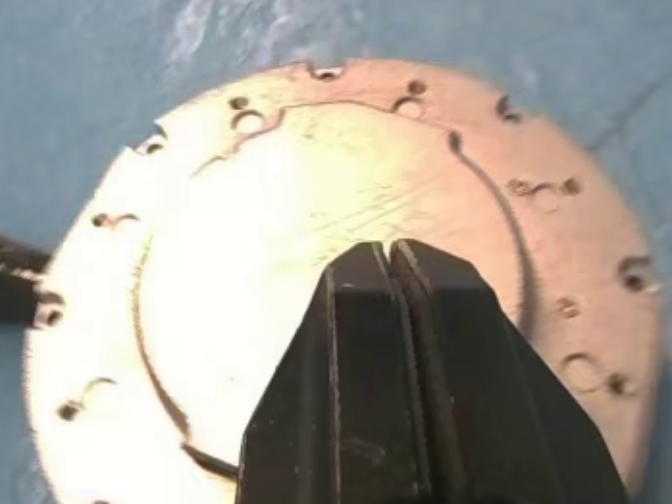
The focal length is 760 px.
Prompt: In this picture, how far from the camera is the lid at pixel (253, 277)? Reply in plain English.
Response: The camera is 11.6 cm from the lid at pixel (253, 277).

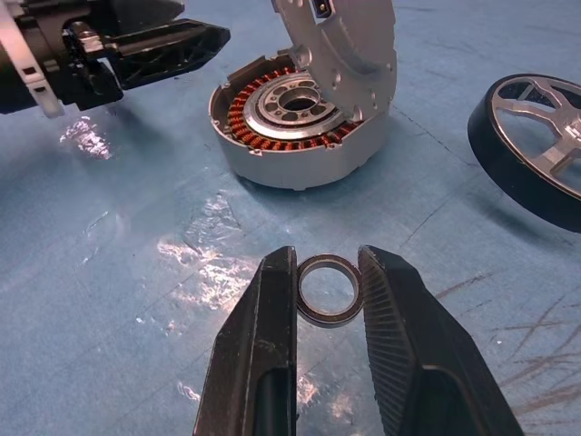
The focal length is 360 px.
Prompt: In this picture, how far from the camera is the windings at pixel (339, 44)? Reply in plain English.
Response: The camera is 13.6 cm from the windings at pixel (339, 44).

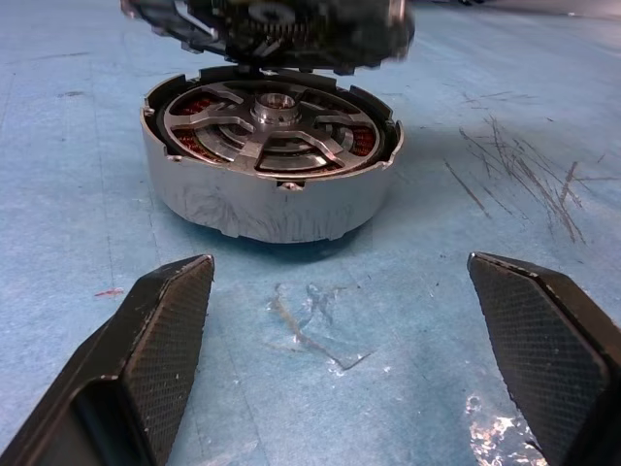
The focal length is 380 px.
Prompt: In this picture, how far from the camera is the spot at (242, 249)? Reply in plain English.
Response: The camera is 13.3 cm from the spot at (242, 249).

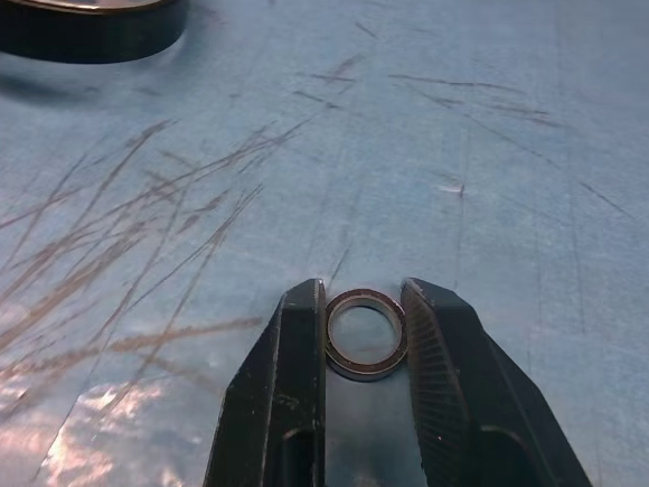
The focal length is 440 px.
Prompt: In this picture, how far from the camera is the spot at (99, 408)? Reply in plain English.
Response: The camera is 8.8 cm from the spot at (99, 408).

